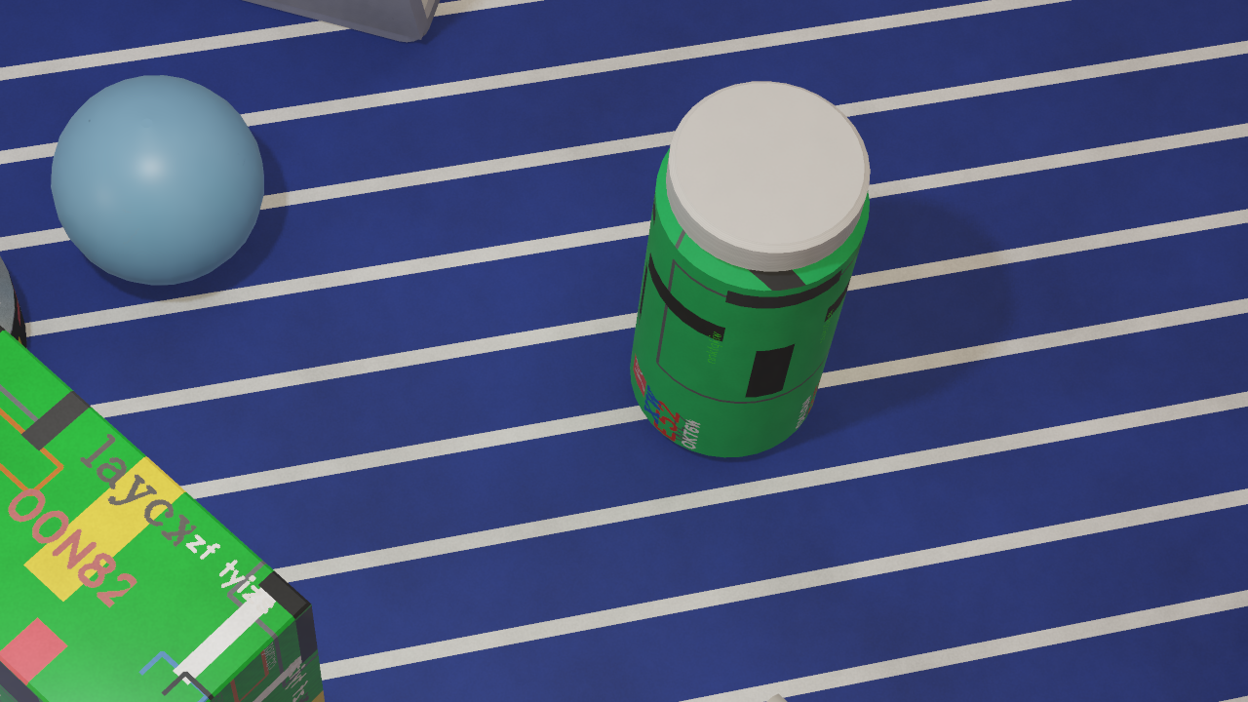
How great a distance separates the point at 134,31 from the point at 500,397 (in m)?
0.203

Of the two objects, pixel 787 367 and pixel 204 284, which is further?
pixel 204 284

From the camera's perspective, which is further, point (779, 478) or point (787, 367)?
point (779, 478)

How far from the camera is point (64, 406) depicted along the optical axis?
23.04 inches

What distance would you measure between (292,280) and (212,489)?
0.278ft

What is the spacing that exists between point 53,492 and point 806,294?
25.2cm

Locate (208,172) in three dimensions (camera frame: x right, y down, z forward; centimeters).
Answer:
(-13.8, -5.9, 79.9)

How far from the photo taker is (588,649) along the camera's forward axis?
796 millimetres

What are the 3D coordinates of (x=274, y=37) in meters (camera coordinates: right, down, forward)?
(-0.131, -0.117, 0.901)

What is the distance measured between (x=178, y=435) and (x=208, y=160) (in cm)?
9.6

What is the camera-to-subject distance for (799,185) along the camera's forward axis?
71.6cm

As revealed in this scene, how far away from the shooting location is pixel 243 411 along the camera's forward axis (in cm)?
82.8

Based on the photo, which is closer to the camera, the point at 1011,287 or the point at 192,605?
the point at 192,605

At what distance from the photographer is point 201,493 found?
2.667 feet

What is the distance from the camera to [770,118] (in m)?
0.726

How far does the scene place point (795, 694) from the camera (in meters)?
0.793

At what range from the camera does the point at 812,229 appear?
2.327ft

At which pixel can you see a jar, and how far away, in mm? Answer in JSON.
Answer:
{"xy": [747, 266], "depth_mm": 715}
